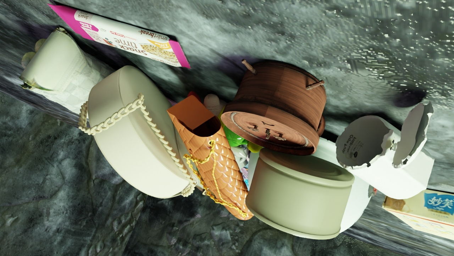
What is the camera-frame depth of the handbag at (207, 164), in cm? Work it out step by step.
Opposite edges: (189, 95), (241, 219)
Real span parallel to the image plane ≈ 19.5 cm
Span in the image = √((241 - 189)² + (219 - 95)²) = 134 px
Focal length ≈ 330 px
Depth = focal length · real span / span in the image = 330 · 19.5 / 134 = 48.0 cm
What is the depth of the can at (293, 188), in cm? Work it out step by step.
Opposite edges: (251, 181), (345, 208)
Real span parallel to the image plane ≈ 12.9 cm
Span in the image = √((345 - 251)² + (208 - 181)²) = 98 px
Depth = focal length · real span / span in the image = 330 · 12.9 / 98 = 43.4 cm
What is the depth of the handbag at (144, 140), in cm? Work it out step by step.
Opposite edges: (97, 83), (190, 193)
Real span parallel to the image plane ≈ 24.0 cm
Span in the image = √((190 - 97)² + (193 - 83)²) = 144 px
Depth = focal length · real span / span in the image = 330 · 24.0 / 144 = 55.0 cm
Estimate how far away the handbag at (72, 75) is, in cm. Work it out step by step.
Opposite edges: (25, 53), (84, 102)
Real span parallel to the image plane ≈ 14.0 cm
Span in the image = √((84 - 25)² + (102 - 53)²) = 77 px
Depth = focal length · real span / span in the image = 330 · 14.0 / 77 = 60.0 cm
